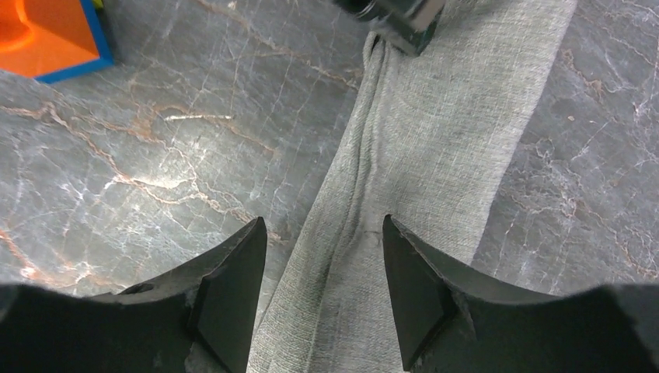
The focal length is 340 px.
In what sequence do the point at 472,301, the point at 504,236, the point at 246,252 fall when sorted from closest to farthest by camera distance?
the point at 472,301 → the point at 246,252 → the point at 504,236

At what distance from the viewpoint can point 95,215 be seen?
6.68 inches

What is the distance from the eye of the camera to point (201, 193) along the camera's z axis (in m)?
0.172

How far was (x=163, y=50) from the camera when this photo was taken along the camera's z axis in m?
0.168

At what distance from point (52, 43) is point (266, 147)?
93mm

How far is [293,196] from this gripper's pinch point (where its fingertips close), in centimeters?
3.3

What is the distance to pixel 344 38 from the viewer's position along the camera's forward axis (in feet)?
0.567

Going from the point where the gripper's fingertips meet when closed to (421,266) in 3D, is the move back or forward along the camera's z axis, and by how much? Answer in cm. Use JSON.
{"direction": "back", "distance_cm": 5.8}

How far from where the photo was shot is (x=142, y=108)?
16.9 cm

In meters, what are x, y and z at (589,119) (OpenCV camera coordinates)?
(0.144, -0.038, 0.183)

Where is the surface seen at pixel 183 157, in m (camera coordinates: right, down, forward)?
(-0.074, -0.015, 0.171)

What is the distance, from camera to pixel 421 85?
0.165m

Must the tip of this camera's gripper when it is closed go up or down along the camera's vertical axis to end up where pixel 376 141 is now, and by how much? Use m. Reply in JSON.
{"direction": "up", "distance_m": 0.040}

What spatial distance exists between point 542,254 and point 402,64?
13.0cm

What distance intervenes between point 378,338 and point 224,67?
0.159 metres

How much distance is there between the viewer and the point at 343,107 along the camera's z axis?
175 mm

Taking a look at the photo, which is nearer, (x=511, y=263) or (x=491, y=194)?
(x=491, y=194)

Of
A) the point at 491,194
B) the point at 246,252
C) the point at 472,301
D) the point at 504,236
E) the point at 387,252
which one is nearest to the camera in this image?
the point at 472,301

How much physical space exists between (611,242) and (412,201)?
121mm

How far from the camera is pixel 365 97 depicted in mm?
168

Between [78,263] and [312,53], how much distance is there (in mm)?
161

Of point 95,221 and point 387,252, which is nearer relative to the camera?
point 387,252

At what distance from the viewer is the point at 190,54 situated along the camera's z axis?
169mm

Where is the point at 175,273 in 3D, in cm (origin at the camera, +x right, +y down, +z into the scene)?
(-4.0, 2.2, 8.7)

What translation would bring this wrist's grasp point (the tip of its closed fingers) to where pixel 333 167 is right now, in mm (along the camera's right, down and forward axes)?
(5, -27, 23)

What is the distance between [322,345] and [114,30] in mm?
190
